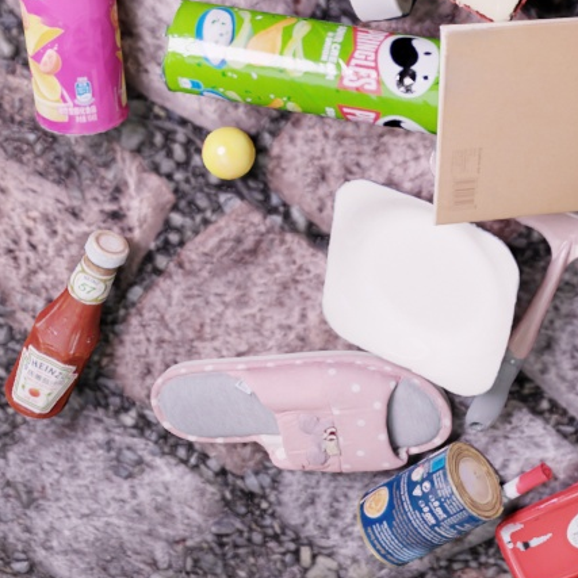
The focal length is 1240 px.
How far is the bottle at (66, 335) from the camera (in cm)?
107.1
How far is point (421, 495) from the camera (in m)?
1.060
